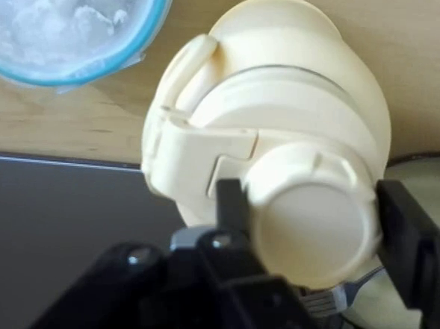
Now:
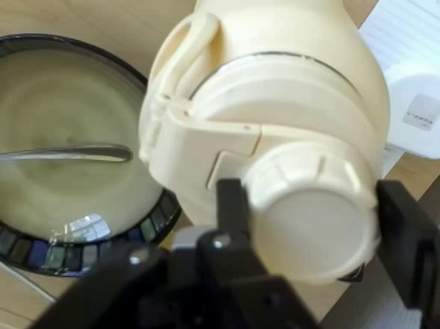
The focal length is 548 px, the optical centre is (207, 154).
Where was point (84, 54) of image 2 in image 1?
[424, 160]
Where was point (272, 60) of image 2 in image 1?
moved
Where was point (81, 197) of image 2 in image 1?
hidden
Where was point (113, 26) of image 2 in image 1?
[428, 124]
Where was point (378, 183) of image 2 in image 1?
on the gripper
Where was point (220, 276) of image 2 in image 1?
on the gripper
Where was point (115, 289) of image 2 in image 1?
on the gripper
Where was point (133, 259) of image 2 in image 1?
on the gripper
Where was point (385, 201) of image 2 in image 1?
on the gripper
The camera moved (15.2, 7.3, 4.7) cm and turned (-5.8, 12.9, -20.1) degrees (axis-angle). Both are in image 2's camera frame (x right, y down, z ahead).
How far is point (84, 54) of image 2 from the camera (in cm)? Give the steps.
In image 1: (424, 160)
Lens distortion: small
Corrected for the turn = (424, 160) rotated by (5.8, -12.9, 20.1) degrees = (288, 156)
Shift in x = 288 − 84 = 204 px
Pixels from centre = 288 − 207 = 81 px
Depth = (focal length × move right − pixels from centre × move ahead) / shift = (548 × 15.2 − 81 × 4.7) / 204 = (8329.6 − 380.7) / 204 = 7948.9 / 204 = 39.0 cm
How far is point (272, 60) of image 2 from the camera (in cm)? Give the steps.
In image 1: it moved, so can't triangulate
Estimated depth ≈ 17.8 cm
